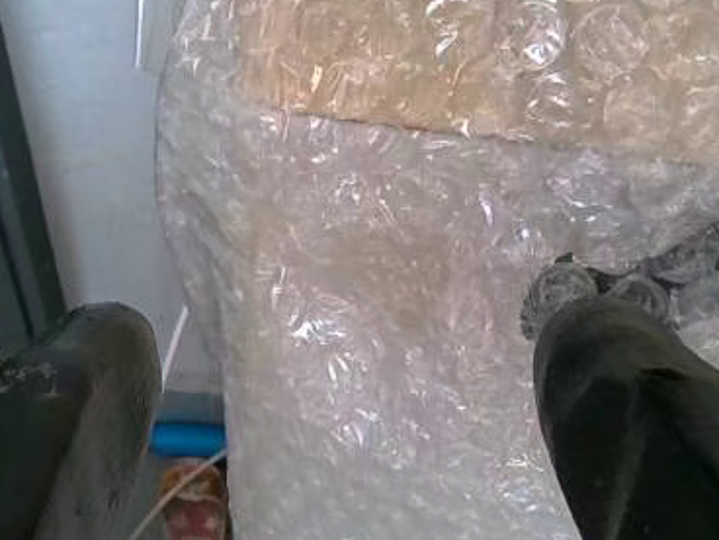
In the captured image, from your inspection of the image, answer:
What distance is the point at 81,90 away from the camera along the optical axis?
2.494 feet

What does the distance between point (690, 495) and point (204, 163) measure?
4.41 inches

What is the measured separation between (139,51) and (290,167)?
646 mm

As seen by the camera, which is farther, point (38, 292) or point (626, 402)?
point (38, 292)

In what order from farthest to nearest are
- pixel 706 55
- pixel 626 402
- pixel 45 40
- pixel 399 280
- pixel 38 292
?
pixel 38 292 → pixel 45 40 → pixel 399 280 → pixel 706 55 → pixel 626 402

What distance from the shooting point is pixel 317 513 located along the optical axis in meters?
0.191

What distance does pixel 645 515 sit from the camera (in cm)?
7.6

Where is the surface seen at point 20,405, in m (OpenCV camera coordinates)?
(-0.031, 0.012, 0.070)

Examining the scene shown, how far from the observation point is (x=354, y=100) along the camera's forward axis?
12.9cm

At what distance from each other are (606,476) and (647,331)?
23mm

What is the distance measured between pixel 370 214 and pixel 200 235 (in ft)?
0.169

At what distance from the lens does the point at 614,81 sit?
0.388ft

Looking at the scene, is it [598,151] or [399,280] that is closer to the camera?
[598,151]

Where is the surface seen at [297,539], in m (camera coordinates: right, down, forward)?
(-0.016, 0.070, 0.204)

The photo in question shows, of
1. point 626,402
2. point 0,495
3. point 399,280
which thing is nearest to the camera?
point 0,495

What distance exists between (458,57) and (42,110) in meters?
0.745

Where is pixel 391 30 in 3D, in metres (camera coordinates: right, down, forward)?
(0.005, -0.036, 0.122)

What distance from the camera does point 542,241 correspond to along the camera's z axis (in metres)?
0.132

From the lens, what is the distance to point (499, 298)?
0.456 feet

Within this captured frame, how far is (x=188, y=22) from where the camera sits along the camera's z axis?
0.464 feet

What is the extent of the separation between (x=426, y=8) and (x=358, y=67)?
0.046ft

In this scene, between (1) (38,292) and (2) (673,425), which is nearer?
(2) (673,425)

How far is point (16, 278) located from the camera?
0.843 metres
